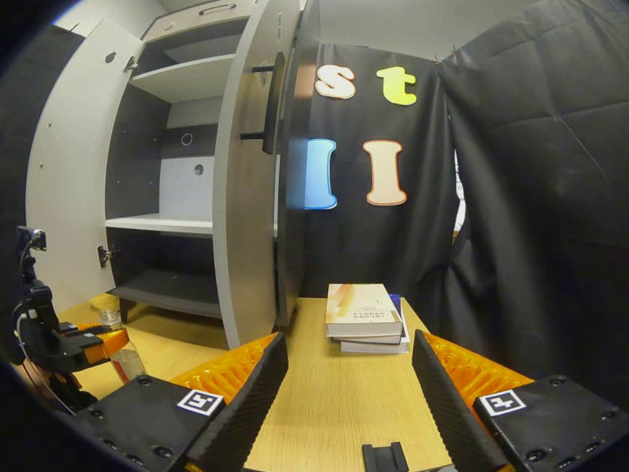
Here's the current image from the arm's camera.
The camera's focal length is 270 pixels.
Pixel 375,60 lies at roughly 37.4 inches from the camera.
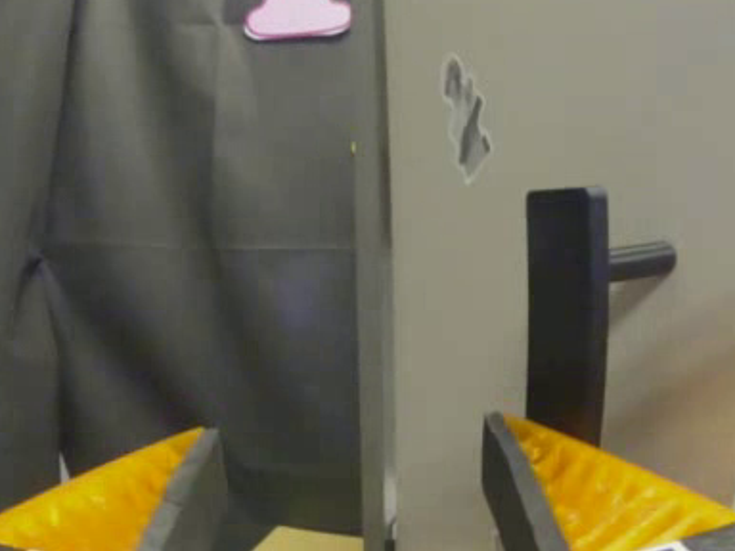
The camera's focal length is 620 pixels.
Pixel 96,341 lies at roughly 39.7 inches from the camera.
